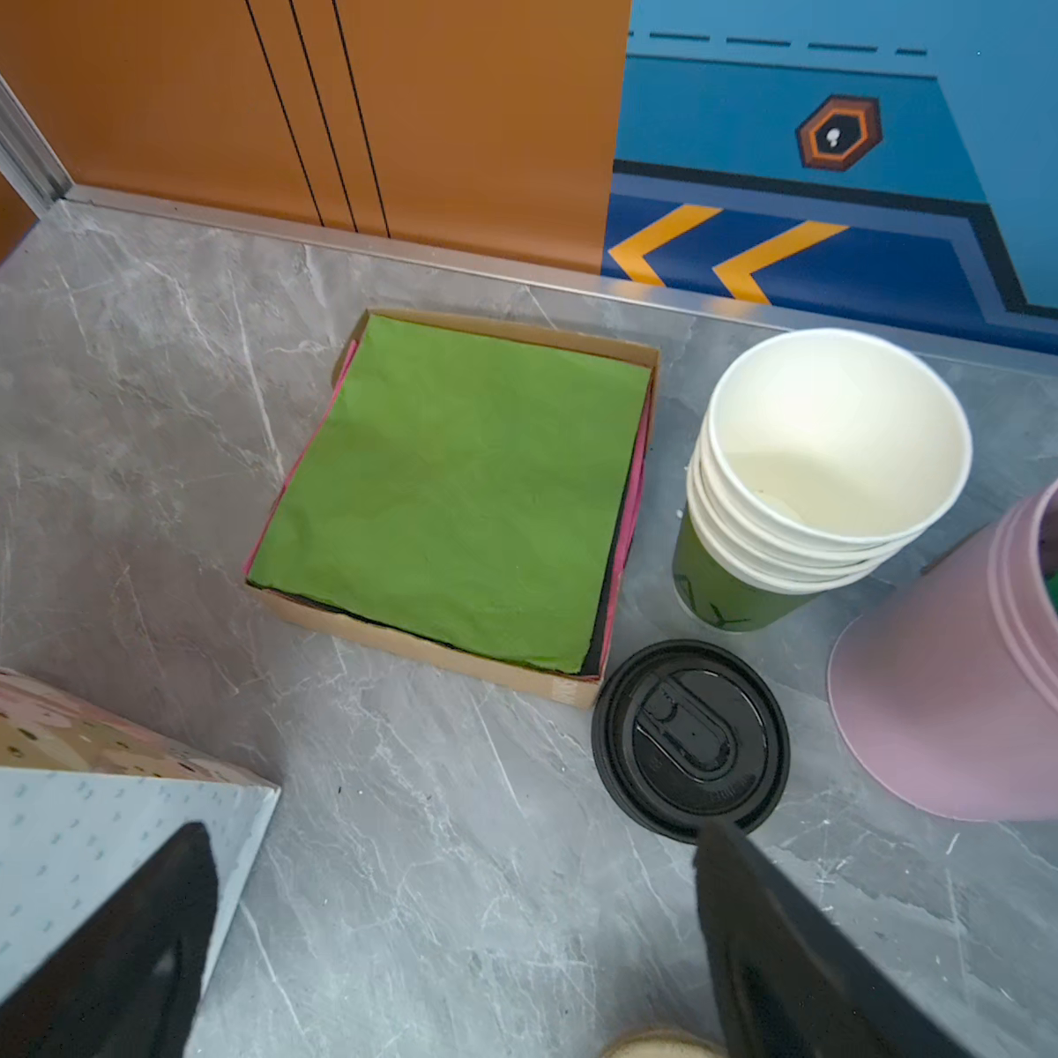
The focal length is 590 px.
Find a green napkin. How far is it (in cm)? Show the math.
Location: (447, 516)
Opposite edges: (306, 452), (616, 523)
Span in pixels = √((616 - 306)² + (523 - 452)²) = 318 px
Actual span ≈ 20.1 cm
Depth = focal length × actual span / span in pixels = 590 × 20.1 / 318 = 37.3 cm
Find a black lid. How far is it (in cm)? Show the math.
Location: (688, 721)
Opposite edges: (594, 756), (784, 722)
Span in pixels = √((784 - 594)² + (756 - 722)²) = 193 px
Actual span ≈ 9.3 cm
Depth = focal length × actual span / span in pixels = 590 × 9.3 / 193 = 28.4 cm
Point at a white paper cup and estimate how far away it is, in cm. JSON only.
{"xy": [835, 443], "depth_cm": 27.0}
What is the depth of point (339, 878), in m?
0.32
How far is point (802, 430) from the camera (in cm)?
27.8
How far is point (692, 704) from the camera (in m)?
0.29
